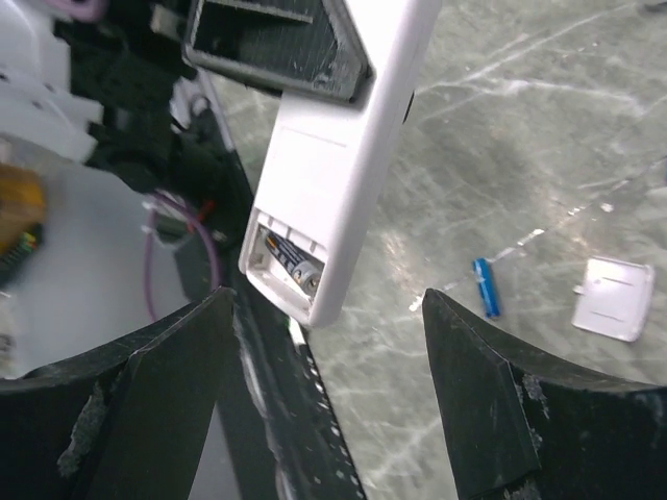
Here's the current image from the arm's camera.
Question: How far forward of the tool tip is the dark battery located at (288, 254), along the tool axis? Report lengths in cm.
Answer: 1.6 centimetres.

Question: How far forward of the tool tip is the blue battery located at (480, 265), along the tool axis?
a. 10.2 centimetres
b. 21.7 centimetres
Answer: a

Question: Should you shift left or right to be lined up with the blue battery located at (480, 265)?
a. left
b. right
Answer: b

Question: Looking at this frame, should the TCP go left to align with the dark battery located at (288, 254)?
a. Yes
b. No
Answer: a

